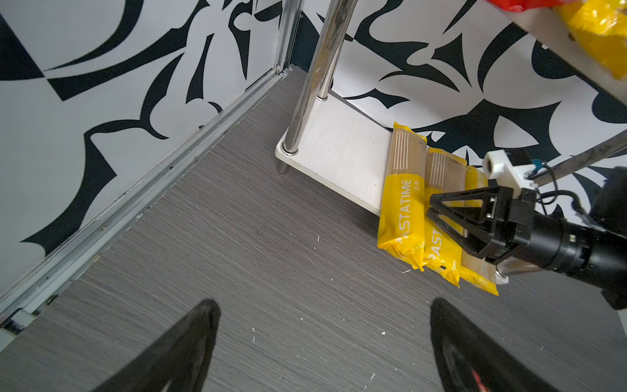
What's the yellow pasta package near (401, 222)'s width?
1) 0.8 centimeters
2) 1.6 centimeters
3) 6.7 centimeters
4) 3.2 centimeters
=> 3
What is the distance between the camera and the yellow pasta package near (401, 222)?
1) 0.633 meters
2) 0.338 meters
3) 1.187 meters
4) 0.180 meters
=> 2
